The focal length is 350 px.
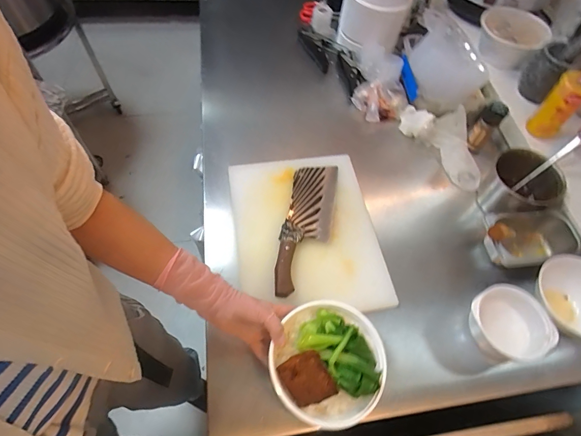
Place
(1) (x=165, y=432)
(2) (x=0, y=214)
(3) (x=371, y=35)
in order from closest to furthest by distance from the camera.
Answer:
(2) (x=0, y=214), (3) (x=371, y=35), (1) (x=165, y=432)

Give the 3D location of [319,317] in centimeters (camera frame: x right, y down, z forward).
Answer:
(4.3, 14.6, 50.7)

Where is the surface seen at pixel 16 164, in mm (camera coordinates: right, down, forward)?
(-175, -34, 232)

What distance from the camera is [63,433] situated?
0.363m

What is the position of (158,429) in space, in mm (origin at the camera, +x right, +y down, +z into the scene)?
(-437, 701, 1161)

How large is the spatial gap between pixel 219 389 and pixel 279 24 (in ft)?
3.483

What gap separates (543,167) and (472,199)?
15.1 cm

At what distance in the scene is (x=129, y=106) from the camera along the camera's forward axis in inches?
80.96

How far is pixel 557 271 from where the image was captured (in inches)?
25.00

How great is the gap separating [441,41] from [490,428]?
895mm

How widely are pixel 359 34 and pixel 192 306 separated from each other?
858 millimetres

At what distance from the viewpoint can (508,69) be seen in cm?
93.8

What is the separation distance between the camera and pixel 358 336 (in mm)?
492

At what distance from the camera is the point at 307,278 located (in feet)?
2.089

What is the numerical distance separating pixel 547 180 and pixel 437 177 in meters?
0.216

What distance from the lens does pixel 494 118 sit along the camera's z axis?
80.7cm

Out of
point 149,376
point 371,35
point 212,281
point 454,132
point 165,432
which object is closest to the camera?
point 212,281

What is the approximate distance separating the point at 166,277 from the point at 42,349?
0.194 m

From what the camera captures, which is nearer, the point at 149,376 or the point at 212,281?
the point at 212,281

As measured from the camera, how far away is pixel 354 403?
18.82 inches

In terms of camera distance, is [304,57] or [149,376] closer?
[149,376]

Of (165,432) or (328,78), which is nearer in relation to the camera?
(328,78)

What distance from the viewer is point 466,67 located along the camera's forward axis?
35.53 inches
